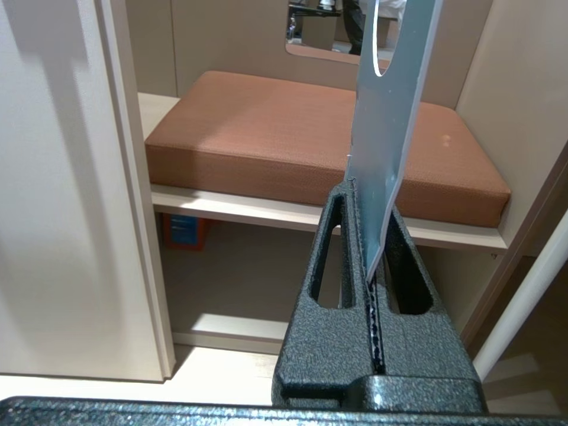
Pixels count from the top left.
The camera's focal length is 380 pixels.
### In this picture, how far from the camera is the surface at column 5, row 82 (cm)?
49.8 cm from the camera.

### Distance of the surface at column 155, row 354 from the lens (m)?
Approximately 0.822 m.

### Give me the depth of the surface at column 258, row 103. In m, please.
It's about 0.884 m away.

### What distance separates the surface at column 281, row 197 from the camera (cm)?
I'd say 73.8 cm.

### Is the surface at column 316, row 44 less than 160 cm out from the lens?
Yes.

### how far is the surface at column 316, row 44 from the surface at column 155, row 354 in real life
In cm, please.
Around 83.5 cm, point to point.

